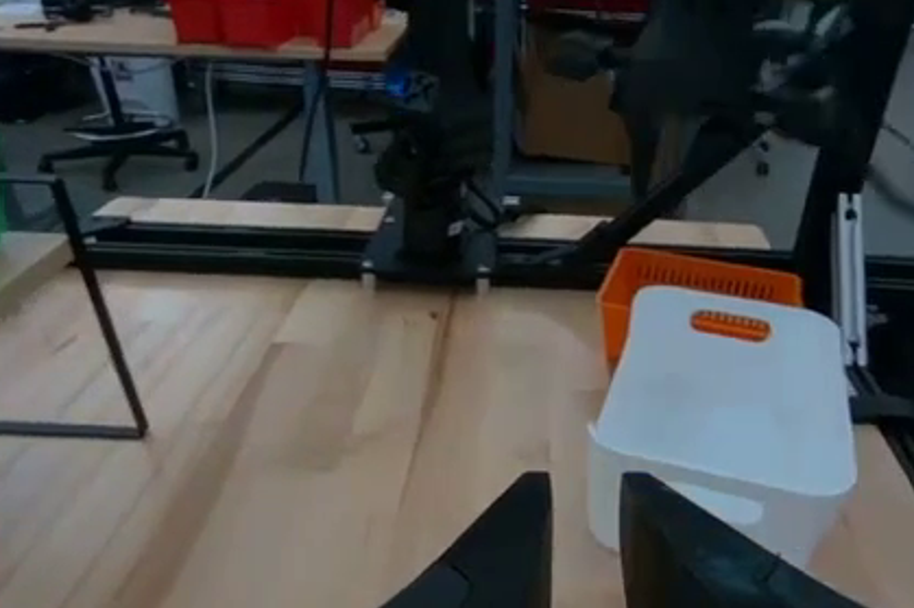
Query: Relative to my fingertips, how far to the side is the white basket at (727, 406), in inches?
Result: It comes to 5.2in right.
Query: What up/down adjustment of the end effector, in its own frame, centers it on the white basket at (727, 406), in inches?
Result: Shift 5.3in down.
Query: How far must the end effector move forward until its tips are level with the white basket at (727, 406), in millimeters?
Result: 388mm forward.
